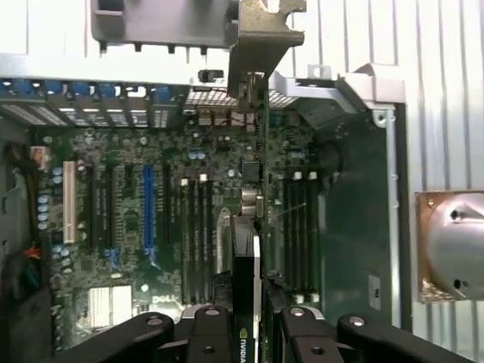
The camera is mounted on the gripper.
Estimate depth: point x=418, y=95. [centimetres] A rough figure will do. ~49 centimetres
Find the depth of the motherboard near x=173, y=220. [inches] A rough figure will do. ~15 inches
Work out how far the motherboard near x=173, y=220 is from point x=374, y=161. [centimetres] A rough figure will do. ~22 centimetres
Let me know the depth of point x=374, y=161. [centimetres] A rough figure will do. ~31 centimetres
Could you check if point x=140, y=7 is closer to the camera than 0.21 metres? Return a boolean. false
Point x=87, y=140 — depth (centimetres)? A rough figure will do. ~37 centimetres
